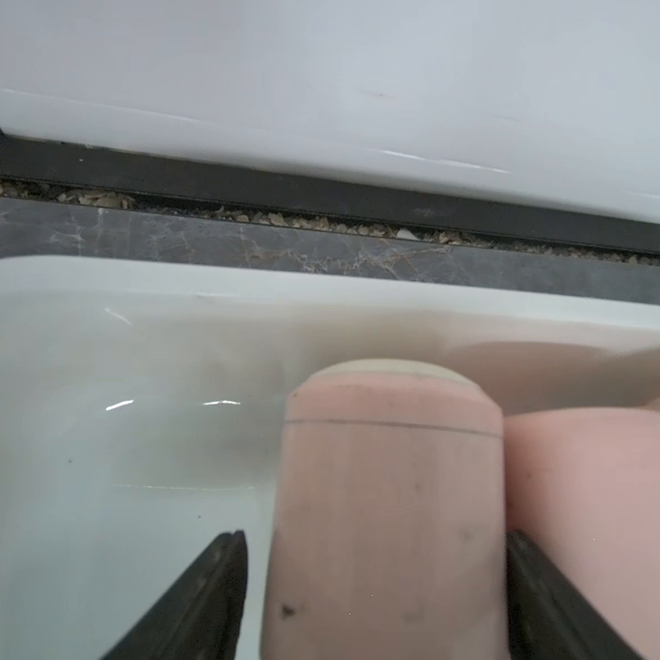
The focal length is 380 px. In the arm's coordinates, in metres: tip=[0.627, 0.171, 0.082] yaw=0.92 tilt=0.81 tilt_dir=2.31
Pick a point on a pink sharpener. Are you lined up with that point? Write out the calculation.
Pink sharpener: at (386, 495)
Going straight down, the gripper lands at: (373, 550)
Gap right in the image ~ -0.002 m
Gap up in the image ~ 0.013 m
Image right, in the arm's axes = (cos(yaw), sin(yaw)) = (cos(0.92), sin(0.92)) = (0.606, 0.796)
Image up, in the arm's axes = (-sin(yaw), cos(yaw)) = (-0.796, 0.606)
Move = gap right * image right + gap up * image up = -0.002 * (0.606, 0.796) + 0.013 * (-0.796, 0.606) = (-0.012, 0.006) m
New position = tip + move = (0.627, 0.171) + (-0.012, 0.006) = (0.615, 0.177) m
Distance to move = sqrt((-0.012)**2 + 0.006**2) = 0.013 m
Lined up (within 0.02 m)? 0.013 < 0.02, so yes
